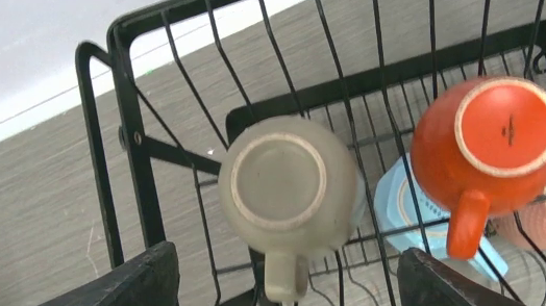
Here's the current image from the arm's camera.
Input: If a function returns true when its first argument is farther from the camera, does `check(the light blue cup at pixel (394, 205), the bright orange cup at pixel (487, 142))` return true?
Output: yes
Input: In image pixels, stepping by dx = x of the cream mug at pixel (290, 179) minus x of the light blue cup at pixel (394, 205) moves you which way, right or left?
Output: left
Input: Which side of the photo, bottom or top, should a crop start from so that the bright orange cup at pixel (487, 142) disappears before the light blue cup at pixel (394, 205)?
Output: top
Input: Which of the light blue cup at pixel (394, 205) or the cream mug would come nearer the other if slid leftward in the camera's view?
Output: the light blue cup
Input: Assuming the cream mug and the light blue cup at pixel (394, 205) were identical in real size, which would cover more pixels, the cream mug or the light blue cup at pixel (394, 205)?
Output: the cream mug
